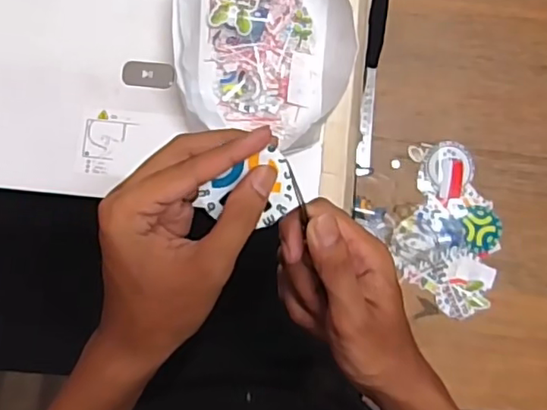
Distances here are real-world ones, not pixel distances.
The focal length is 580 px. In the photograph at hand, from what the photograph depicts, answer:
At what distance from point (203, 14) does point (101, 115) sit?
0.136 m

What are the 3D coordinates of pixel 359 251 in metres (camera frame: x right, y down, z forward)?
(0.050, 0.026, 0.360)

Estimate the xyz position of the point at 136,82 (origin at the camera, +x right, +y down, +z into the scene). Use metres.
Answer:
(-0.132, -0.119, 0.536)

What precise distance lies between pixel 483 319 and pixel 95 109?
505 mm

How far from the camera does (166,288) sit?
12.22 inches

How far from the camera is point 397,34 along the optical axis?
71.7cm

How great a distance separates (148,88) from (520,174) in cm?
46.0

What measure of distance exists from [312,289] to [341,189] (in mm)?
199

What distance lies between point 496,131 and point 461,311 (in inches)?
8.62

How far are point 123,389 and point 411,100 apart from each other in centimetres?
52.0

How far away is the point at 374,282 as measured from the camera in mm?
358

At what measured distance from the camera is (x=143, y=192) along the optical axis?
0.306 meters

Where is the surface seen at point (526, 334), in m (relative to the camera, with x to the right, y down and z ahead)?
(0.291, 0.145, 0.726)

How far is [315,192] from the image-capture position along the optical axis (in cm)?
54.6

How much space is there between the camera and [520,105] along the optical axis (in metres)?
0.726

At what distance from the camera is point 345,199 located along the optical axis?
0.558 metres

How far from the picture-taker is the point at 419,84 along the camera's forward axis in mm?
719

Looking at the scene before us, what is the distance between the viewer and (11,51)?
53.3 cm
